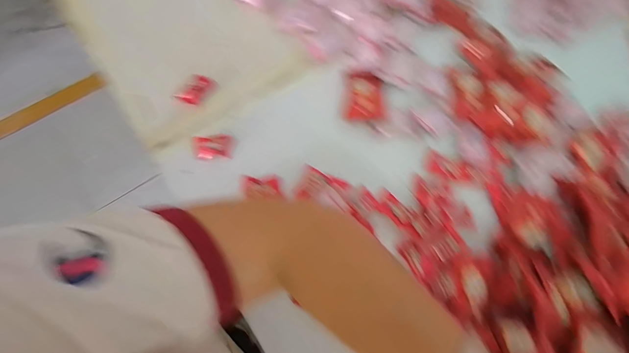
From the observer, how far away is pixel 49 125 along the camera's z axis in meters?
1.181

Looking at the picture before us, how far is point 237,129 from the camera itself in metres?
0.369

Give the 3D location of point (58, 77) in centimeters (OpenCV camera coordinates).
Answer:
(-116.1, -45.2, 132.6)

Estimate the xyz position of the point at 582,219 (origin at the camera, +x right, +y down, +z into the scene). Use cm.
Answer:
(29.1, 4.7, 31.8)

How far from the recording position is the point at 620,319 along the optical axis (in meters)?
0.288

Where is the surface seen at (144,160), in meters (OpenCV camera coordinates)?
(-0.205, -0.020, 0.352)

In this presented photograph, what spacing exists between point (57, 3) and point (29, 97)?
1.457 ft

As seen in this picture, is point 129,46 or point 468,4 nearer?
point 468,4

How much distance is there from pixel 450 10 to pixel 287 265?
0.407 m

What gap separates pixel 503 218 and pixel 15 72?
1862mm

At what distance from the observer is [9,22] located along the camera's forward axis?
123.6 centimetres

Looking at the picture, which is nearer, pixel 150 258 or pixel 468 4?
pixel 150 258

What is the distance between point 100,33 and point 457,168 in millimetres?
1653

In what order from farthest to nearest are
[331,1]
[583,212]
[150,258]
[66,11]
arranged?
1. [66,11]
2. [331,1]
3. [583,212]
4. [150,258]

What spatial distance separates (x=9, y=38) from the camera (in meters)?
1.244

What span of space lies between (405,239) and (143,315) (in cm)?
26.5

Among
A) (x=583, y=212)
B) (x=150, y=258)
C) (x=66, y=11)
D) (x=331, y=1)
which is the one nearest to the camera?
(x=150, y=258)

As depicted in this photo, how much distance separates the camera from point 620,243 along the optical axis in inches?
11.71

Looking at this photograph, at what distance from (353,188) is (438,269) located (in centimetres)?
12.6

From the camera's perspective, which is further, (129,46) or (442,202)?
(129,46)

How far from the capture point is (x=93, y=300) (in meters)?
0.130

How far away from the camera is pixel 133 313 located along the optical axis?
0.445ft

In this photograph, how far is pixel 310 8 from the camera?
1.285 ft
